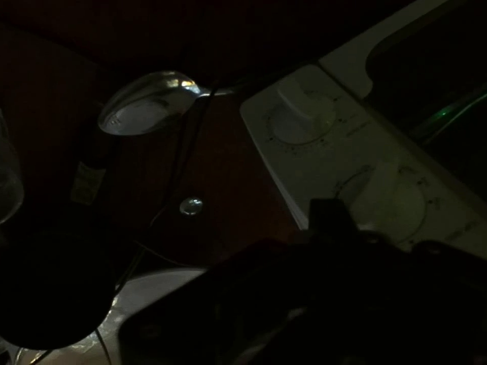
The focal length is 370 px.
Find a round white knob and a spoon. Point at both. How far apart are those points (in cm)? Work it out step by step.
Round white knob: at (301, 120), depth: about 21.2 cm
Spoon: at (151, 102), depth: about 22.0 cm
Offset across the image: about 8.8 cm
Depth offset = 22.0 - 21.2 = 0.8 cm
Total distance = sqrt(offset across the image^2 + depth offset^2) = sqrt(8.8^2 + 0.8^2) = 8.8 cm
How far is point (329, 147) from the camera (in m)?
0.205
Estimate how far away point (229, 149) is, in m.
0.302
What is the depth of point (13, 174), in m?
0.174
